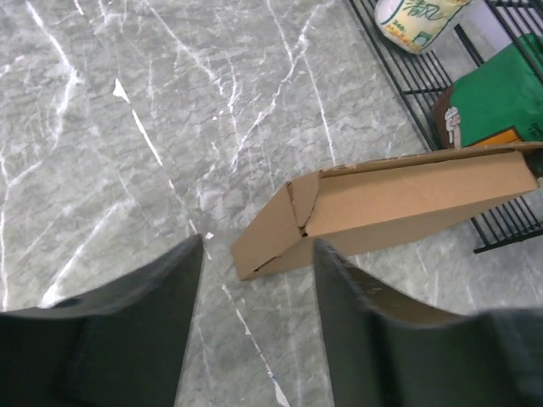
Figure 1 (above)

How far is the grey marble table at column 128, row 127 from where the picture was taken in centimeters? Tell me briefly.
Approximately 29.7 cm.
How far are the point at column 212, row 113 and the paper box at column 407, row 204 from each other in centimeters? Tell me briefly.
21.7 cm or so.
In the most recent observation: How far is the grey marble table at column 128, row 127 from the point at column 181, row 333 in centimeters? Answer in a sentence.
That's roughly 23.5 cm.
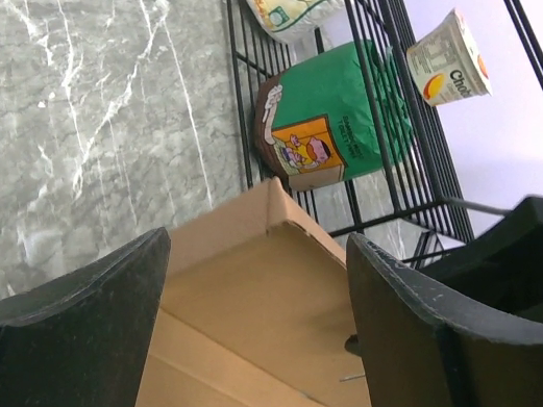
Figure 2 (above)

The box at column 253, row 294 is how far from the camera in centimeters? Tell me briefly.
About 20.9 cm from the camera.
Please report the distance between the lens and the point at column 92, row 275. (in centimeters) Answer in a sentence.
The point at column 92, row 275 sits about 9.8 cm away.
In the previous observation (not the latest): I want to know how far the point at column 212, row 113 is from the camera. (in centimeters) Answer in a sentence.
It's roughly 33.1 cm from the lens.
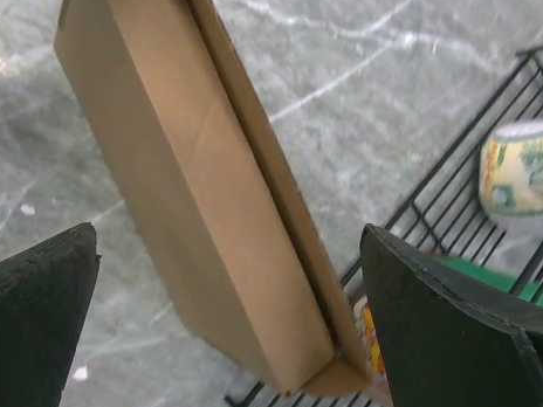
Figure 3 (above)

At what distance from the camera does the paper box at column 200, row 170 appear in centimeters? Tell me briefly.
18.0 cm, roughly.
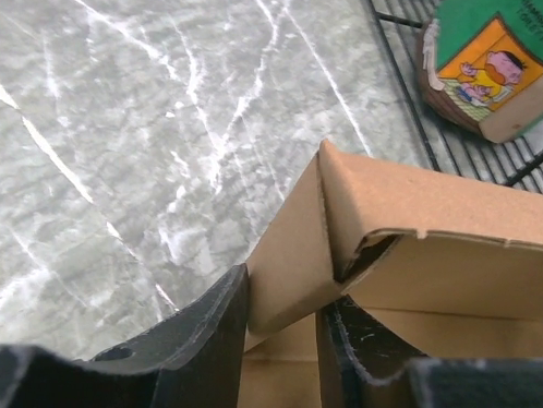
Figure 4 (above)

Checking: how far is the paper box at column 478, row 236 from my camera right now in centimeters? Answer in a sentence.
It's 8.0 cm away.
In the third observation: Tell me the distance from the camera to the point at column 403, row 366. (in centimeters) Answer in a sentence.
Its depth is about 11.5 cm.
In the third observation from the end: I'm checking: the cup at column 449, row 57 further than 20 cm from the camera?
Yes.
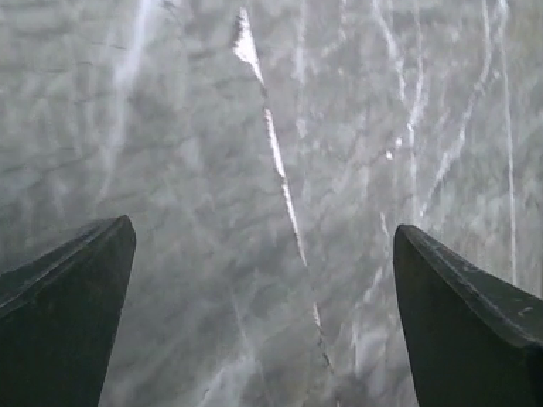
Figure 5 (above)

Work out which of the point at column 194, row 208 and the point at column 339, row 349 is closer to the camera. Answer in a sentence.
The point at column 194, row 208 sits closer.
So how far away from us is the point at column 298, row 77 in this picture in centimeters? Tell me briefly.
21.9 cm, roughly.
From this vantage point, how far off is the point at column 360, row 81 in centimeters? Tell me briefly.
Around 24.5 cm.
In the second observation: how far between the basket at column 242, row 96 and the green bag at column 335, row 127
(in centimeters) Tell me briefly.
Close to 12.6 cm.
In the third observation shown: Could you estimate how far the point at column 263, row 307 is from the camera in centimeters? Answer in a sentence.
I'd say 19.2 cm.
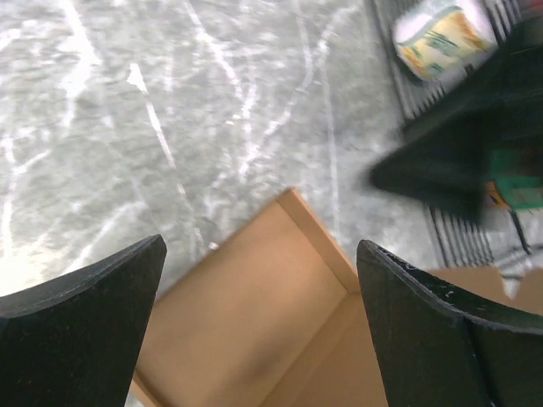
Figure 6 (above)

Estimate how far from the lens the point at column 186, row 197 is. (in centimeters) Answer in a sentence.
It's about 30.1 cm away.
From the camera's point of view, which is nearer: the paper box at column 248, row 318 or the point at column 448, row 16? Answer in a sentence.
The paper box at column 248, row 318 sits closer.
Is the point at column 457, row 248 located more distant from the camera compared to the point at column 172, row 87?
Yes.
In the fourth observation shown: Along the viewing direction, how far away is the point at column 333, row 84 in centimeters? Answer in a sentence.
The depth is 32.1 cm.
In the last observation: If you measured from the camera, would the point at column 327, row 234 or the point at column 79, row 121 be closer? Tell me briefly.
The point at column 79, row 121, it seems.
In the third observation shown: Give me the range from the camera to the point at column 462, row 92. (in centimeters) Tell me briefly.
Looks like 43.0 cm.
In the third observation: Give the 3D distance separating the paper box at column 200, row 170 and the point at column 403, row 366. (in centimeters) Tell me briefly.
Estimated: 10.3 cm.
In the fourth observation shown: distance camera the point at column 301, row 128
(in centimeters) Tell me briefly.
Approximately 28.8 cm.
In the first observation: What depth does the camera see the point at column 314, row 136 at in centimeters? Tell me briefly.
Close to 36.0 cm.
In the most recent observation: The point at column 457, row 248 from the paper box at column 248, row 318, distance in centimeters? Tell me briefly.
Approximately 31.7 cm.
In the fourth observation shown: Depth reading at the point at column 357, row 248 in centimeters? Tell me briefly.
About 7.9 cm.
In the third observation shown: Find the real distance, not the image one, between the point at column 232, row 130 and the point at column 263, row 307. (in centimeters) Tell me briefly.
Just about 7.3 cm.
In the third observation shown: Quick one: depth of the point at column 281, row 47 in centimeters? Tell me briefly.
Around 34.3 cm.
